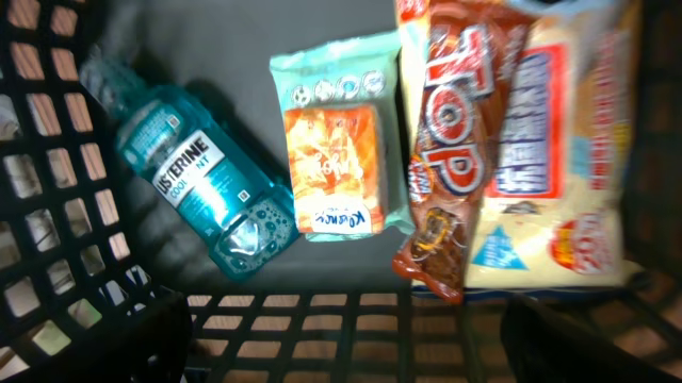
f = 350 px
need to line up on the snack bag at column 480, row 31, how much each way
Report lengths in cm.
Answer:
That's 7.1 cm right and 6.9 cm up.
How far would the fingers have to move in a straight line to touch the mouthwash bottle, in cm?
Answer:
17.7 cm, roughly.
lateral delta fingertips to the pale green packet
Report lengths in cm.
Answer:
Should be 0.2 cm left.
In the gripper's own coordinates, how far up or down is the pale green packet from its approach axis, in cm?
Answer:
Jog 4.4 cm up.
